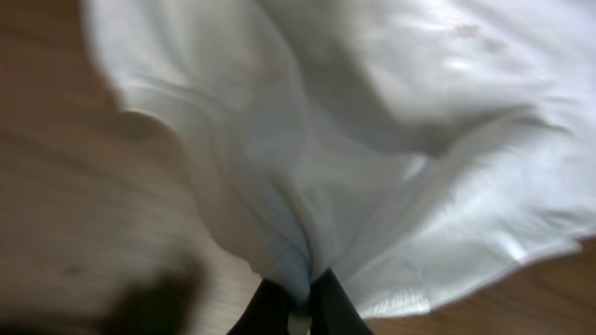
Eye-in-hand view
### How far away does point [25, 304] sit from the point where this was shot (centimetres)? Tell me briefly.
The depth at point [25, 304] is 21 centimeters.

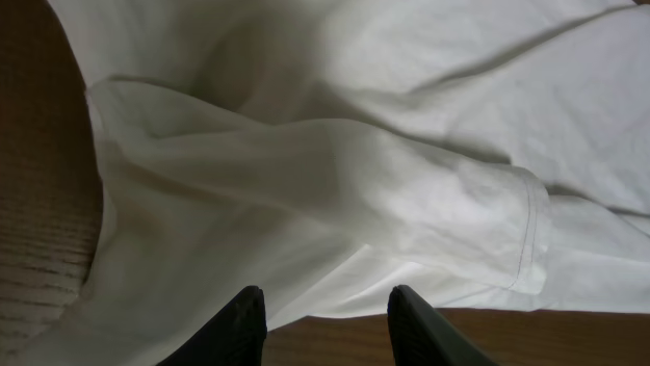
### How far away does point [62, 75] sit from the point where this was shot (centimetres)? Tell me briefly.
The depth at point [62, 75] is 13 centimeters.

